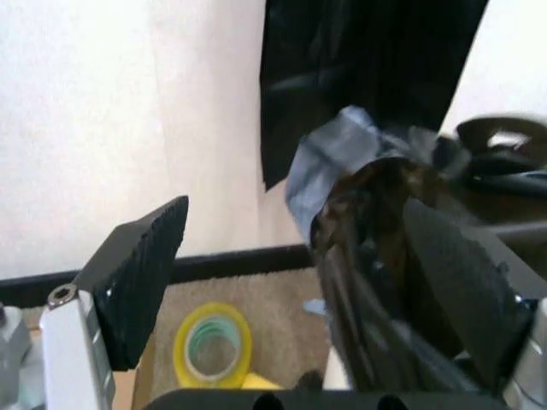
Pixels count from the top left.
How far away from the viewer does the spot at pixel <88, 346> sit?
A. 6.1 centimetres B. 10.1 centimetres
A
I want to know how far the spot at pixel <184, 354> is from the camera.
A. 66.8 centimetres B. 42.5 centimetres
B
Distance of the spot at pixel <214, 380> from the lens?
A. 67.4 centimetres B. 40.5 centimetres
B
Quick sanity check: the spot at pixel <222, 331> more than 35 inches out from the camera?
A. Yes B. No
B
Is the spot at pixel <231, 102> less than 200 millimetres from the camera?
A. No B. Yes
A
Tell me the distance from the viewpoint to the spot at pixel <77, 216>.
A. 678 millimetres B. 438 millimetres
B
